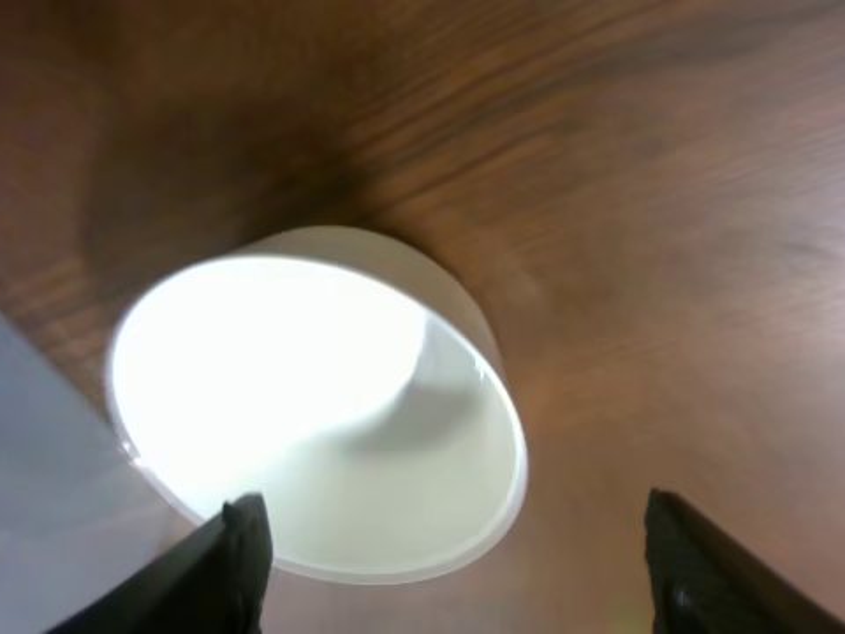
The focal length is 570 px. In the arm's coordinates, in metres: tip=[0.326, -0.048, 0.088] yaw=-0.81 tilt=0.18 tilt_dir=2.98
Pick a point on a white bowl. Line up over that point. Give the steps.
White bowl: pixel (307, 388)
Where the gripper would land: (490, 274)
Gap right in the image ≈ -0.063 m
Gap up in the image ≈ -0.048 m
Image right, in the arm's axes = (cos(yaw), sin(yaw)) = (cos(-0.81), sin(-0.81)) = (0.689, -0.724)
Image up, in the arm's axes = (-sin(yaw), cos(yaw)) = (0.724, 0.689)
Move = gap right × image right + gap up × image up = -0.063 × (0.689, -0.724) + (-0.048) × (0.724, 0.689) = (-0.078, 0.013) m
Goal = tip + move = (0.326, -0.048) + (-0.078, 0.013) = (0.248, -0.035) m
Length of the move = √((-0.078)² + 0.013²) = 0.079 m
Lined up before the move (within 0.02 m)? 0.079 ≥ 0.02, so no
